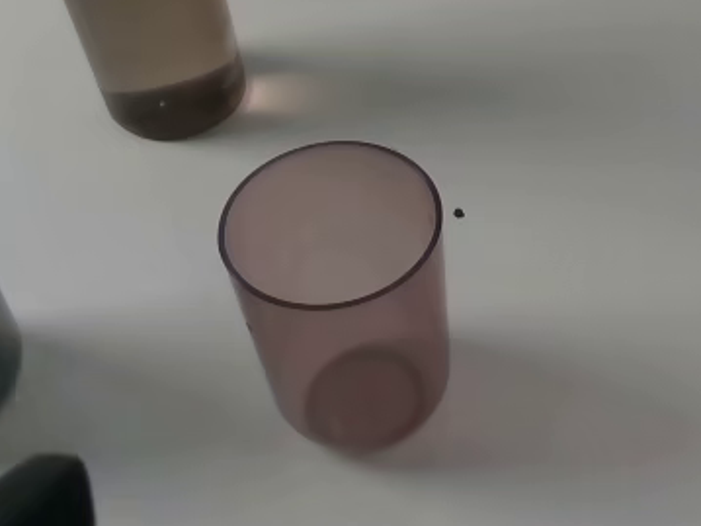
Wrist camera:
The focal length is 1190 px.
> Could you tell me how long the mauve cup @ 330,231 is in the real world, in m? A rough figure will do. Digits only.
0.10
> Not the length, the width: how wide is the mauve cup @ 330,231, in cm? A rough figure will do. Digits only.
6
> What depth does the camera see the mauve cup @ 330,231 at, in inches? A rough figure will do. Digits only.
16
